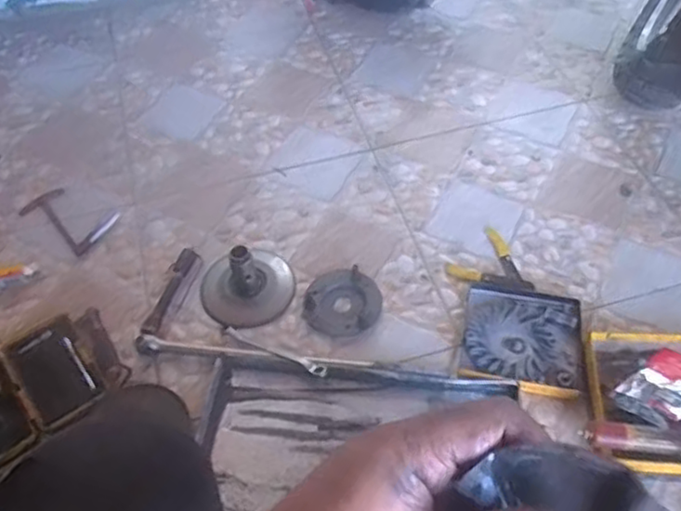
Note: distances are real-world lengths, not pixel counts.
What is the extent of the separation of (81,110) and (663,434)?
106.8cm

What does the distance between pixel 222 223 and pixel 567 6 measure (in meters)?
0.88

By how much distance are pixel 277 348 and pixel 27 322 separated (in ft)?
1.18

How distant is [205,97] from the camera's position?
1229 millimetres

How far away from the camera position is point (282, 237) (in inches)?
40.80

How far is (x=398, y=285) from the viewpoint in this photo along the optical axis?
968 mm

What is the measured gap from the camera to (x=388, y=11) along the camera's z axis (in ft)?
4.51

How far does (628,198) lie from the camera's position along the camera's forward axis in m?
1.06

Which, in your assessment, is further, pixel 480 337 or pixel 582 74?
pixel 582 74

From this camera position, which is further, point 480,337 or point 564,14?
point 564,14

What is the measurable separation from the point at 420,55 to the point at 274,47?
28.6 centimetres

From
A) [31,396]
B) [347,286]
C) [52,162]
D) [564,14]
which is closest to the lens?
[31,396]

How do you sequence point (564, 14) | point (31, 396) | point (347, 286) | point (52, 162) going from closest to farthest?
1. point (31, 396)
2. point (347, 286)
3. point (52, 162)
4. point (564, 14)

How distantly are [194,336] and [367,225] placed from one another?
31.3 centimetres

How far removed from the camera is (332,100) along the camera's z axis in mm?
1218

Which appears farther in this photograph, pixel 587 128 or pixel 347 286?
pixel 587 128

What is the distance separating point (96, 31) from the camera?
1351 mm

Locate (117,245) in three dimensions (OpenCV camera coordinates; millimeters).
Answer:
(-341, -15, 1036)

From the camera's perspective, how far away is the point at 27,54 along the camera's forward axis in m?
1.29

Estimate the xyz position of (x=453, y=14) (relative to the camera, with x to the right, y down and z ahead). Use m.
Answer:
(0.233, -0.496, 1.374)

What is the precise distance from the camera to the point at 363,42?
132.6cm

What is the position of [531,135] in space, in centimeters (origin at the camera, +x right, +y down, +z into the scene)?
(33.4, -21.0, 116.3)

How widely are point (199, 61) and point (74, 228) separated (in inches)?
17.18
